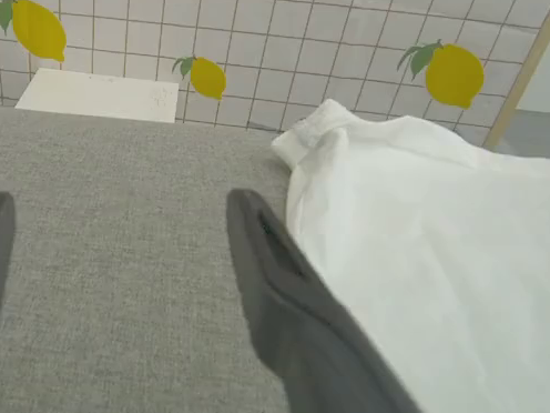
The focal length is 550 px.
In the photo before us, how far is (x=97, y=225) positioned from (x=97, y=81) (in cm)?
62.0

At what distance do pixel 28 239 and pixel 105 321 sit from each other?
0.054 meters

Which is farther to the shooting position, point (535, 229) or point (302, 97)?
point (302, 97)

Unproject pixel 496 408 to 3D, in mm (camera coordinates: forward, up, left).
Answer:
(202, -63, -66)

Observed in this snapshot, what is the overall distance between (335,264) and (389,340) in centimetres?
3.8

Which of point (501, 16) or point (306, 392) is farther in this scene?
point (501, 16)

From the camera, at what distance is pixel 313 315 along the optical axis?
99 millimetres

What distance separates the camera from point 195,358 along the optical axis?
18.7cm

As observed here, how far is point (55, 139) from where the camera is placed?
0.281 metres

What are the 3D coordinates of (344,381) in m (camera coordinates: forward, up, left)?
(0.088, -0.025, -0.009)

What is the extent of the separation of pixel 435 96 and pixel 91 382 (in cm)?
79.9

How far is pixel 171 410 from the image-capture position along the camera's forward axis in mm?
170

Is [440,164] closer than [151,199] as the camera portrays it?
No

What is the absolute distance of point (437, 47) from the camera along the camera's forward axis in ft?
2.736

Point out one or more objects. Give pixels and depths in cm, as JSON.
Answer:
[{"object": "white box", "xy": [100, 94], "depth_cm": 76.1}]

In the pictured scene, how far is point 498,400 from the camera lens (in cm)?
20.4

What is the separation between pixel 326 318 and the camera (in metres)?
0.098

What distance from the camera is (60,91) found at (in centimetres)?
74.7
